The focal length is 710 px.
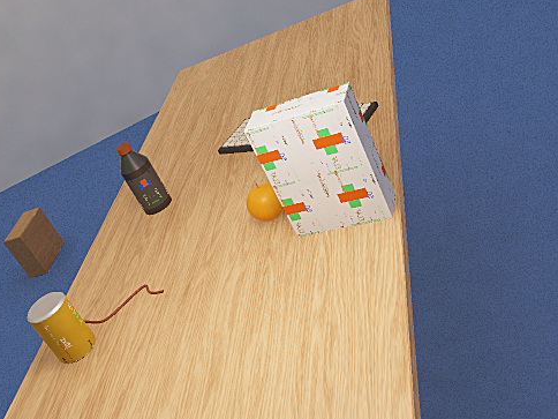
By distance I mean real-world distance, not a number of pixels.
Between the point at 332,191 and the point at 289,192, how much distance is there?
0.232 ft

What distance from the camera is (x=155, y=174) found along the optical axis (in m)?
1.514

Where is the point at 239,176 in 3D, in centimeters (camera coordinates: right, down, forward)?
(-8.5, -7.2, 151.4)

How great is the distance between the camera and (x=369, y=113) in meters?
1.472

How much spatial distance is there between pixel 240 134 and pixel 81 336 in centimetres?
64.9

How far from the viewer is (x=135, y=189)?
1504mm

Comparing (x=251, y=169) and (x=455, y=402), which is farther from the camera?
(x=455, y=402)

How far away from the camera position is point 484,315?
6.029ft

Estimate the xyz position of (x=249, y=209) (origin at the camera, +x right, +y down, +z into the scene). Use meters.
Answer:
(-0.054, 0.000, 1.290)

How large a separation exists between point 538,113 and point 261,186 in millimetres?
1512

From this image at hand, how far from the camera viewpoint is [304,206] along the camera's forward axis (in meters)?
1.188

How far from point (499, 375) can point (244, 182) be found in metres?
0.744

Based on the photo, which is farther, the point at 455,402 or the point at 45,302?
the point at 455,402

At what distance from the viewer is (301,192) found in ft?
3.846

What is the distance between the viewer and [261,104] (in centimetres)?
178.1

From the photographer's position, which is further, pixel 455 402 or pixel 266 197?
pixel 455 402

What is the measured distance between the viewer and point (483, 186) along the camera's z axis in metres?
2.272
